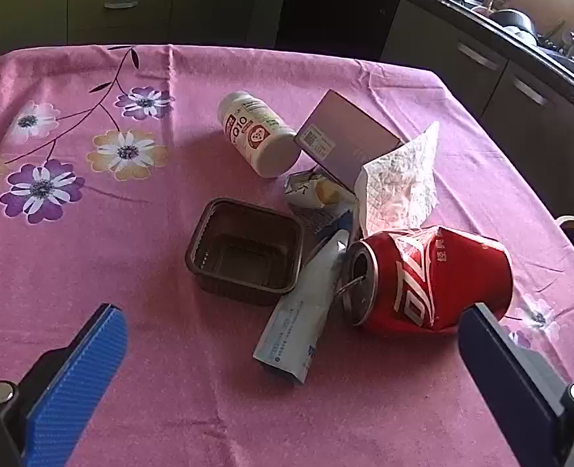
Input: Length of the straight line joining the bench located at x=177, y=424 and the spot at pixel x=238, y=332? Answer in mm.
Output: about 70mm
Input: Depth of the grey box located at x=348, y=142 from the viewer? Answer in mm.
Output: about 295mm
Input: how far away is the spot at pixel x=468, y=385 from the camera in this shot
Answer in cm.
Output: about 24.3cm
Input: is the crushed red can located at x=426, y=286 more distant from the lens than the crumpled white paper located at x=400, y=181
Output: no
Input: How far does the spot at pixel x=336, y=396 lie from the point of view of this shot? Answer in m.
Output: about 0.224m
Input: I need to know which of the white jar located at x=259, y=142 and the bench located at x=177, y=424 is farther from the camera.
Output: the white jar
